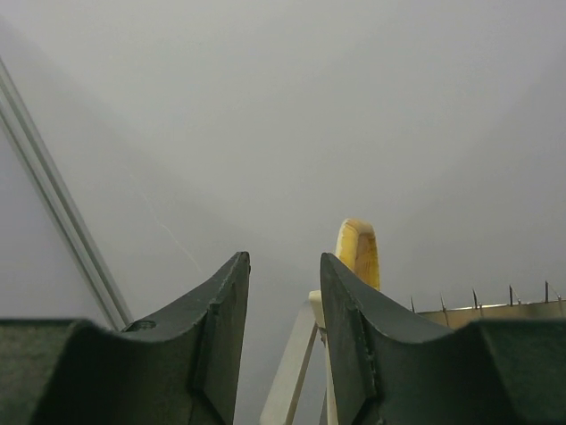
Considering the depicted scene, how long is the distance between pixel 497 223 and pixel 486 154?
0.086 m

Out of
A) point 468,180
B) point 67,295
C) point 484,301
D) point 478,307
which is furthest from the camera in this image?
point 67,295

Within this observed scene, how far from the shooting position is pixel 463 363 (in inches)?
1.41

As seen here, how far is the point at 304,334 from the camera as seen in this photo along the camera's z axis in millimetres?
292

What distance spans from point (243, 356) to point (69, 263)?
340 mm

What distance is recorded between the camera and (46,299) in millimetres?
551

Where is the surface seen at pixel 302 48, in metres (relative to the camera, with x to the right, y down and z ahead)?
(0.022, -0.187, 0.400)

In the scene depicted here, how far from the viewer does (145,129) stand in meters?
0.499

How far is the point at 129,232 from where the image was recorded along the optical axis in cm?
58.1

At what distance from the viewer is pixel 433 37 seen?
1.177 feet

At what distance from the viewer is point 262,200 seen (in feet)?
1.594

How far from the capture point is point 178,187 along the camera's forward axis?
0.518 metres

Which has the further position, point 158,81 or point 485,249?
point 158,81

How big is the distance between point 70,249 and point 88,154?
17.7cm

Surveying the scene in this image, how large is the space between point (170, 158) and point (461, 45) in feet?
1.275

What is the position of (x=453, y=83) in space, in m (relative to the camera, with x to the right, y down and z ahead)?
(0.182, -0.137, 0.368)

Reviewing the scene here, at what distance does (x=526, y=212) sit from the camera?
393mm

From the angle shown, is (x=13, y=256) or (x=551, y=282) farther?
(x=13, y=256)

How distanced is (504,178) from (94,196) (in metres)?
0.590

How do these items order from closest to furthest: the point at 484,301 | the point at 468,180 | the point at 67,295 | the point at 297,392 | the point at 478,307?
the point at 297,392, the point at 478,307, the point at 468,180, the point at 484,301, the point at 67,295

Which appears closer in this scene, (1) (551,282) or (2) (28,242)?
(1) (551,282)

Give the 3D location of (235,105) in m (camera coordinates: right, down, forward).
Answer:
(-0.061, -0.136, 0.449)

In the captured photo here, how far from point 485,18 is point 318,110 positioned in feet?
0.621
